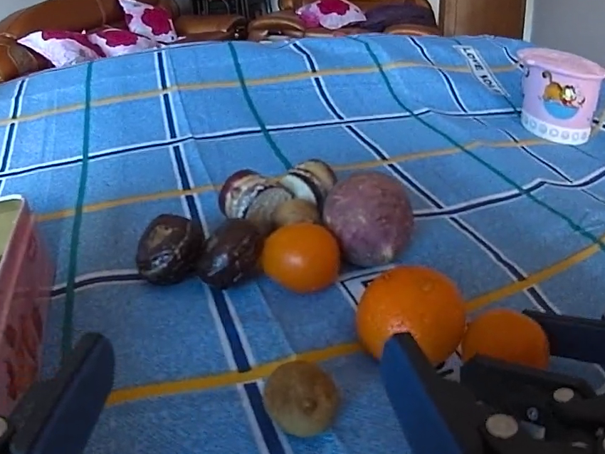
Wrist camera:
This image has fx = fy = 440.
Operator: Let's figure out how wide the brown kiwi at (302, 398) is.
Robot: approximately 1.0 inches
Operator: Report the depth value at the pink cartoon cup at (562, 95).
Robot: approximately 13.3 inches
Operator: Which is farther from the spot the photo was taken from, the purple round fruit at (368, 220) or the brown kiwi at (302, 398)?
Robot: the purple round fruit
